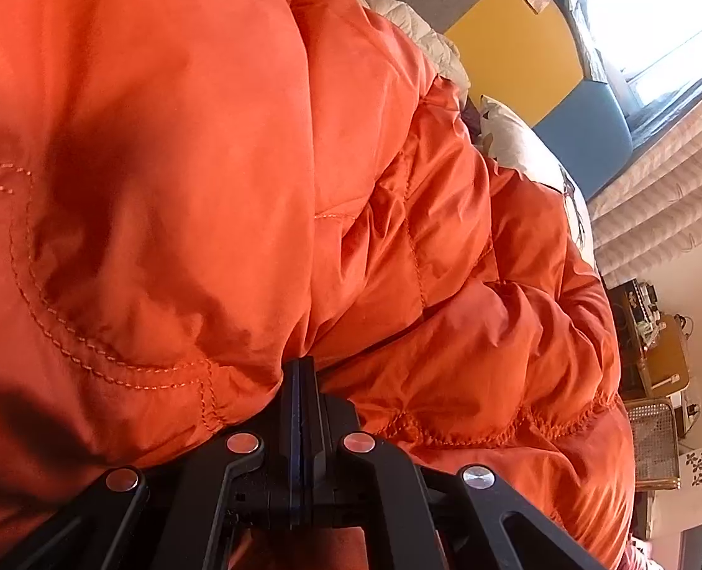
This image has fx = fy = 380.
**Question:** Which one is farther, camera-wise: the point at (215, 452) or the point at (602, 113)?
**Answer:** The point at (602, 113)

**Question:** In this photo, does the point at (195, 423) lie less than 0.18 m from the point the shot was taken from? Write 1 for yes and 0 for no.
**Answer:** 1

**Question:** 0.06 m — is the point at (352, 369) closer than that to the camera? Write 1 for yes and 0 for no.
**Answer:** 0

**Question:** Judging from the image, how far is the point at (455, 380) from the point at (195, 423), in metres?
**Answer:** About 0.083 m

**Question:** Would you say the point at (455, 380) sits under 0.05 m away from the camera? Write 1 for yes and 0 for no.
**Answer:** 0

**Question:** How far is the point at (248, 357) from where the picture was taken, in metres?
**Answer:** About 0.083 m

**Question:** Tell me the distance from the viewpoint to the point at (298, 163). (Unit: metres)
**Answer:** About 0.085 m

